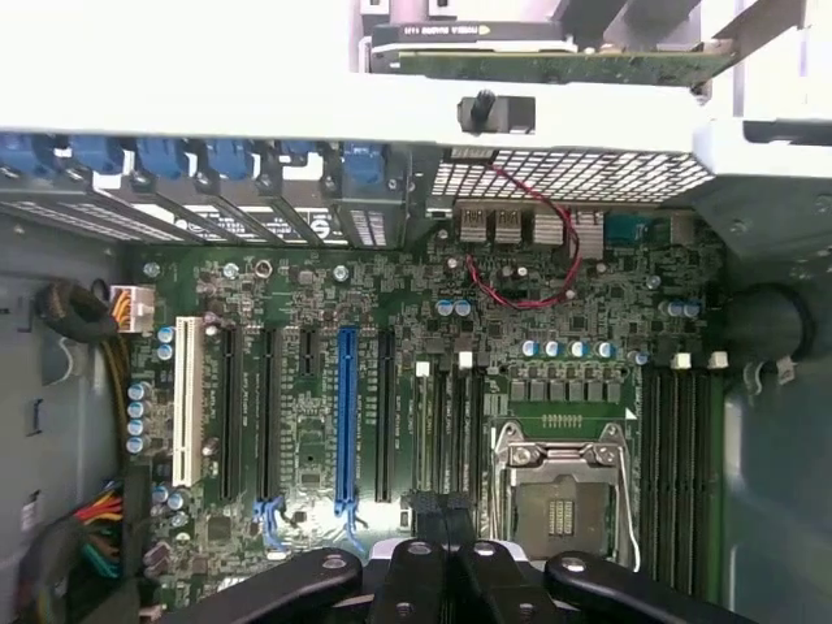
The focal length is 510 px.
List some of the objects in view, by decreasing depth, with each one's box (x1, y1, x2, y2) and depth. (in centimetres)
green computer motherboard: [133, 217, 723, 608]; 26.7 cm
red wire: [467, 165, 581, 311]; 25.0 cm
multicolored cable bundle: [110, 290, 131, 329]; 24.3 cm
multicolored cable bundle: [74, 488, 122, 578]; 23.8 cm

